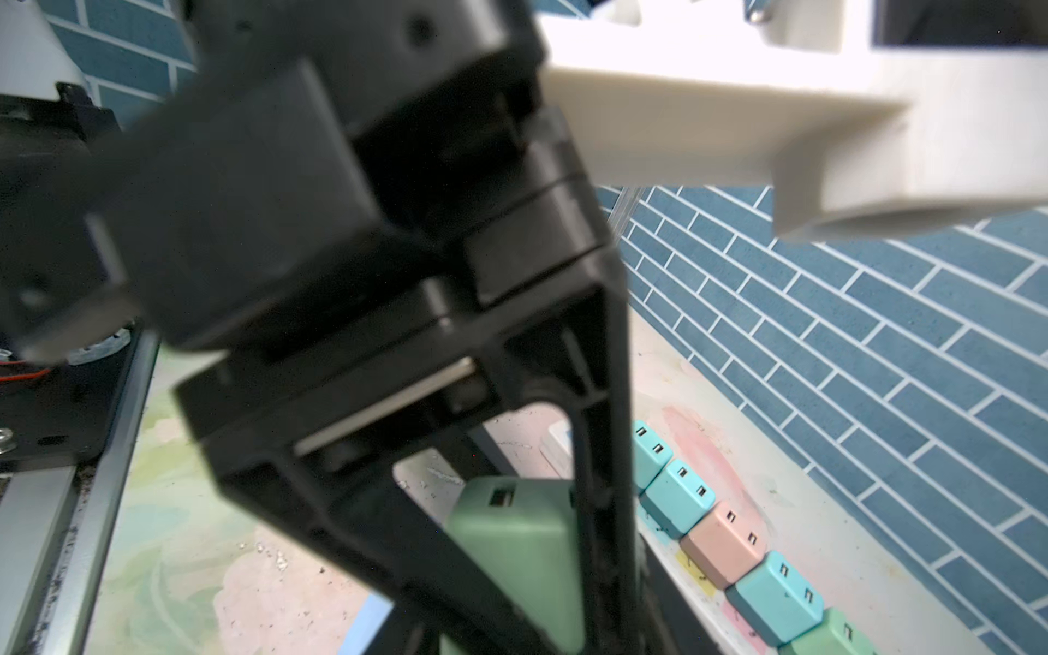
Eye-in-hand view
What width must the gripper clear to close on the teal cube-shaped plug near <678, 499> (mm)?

about 50 mm

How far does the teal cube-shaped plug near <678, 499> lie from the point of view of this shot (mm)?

about 295 mm

